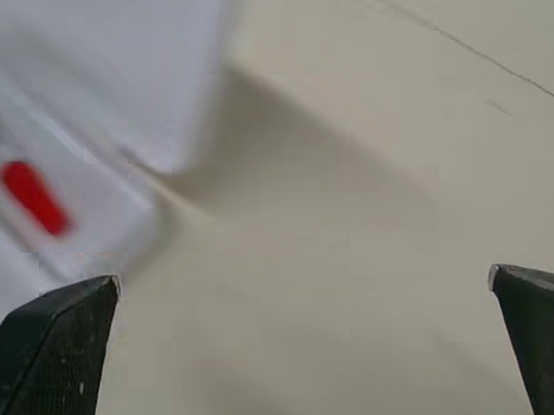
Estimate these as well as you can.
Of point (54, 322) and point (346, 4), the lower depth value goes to point (54, 322).
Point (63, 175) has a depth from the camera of 9 inches.
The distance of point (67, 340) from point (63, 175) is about 6 inches.
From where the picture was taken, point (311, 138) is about 10 inches away.
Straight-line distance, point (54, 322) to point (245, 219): 6 inches.
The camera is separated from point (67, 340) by 3 inches.
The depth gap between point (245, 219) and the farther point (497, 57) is 3 inches.
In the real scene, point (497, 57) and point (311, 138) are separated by 5 inches, point to point.
